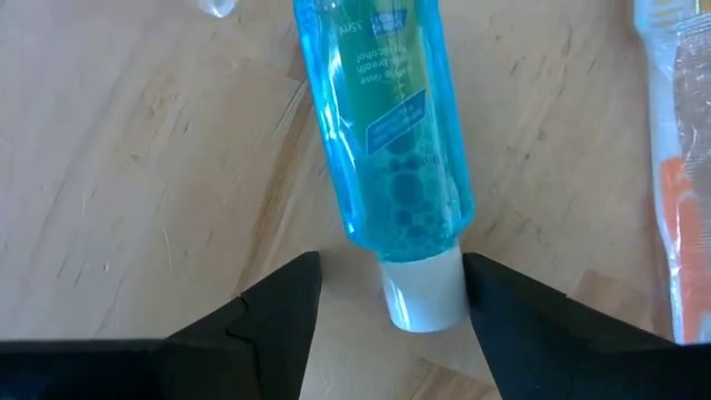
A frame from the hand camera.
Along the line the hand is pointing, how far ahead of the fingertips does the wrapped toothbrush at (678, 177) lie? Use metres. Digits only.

0.022

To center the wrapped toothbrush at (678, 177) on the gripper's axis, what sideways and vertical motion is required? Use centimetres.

right by 10.0, up by 2.2

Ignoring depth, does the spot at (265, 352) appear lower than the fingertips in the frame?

yes

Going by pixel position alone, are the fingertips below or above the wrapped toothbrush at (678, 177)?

below

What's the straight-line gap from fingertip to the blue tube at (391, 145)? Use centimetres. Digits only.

4.0

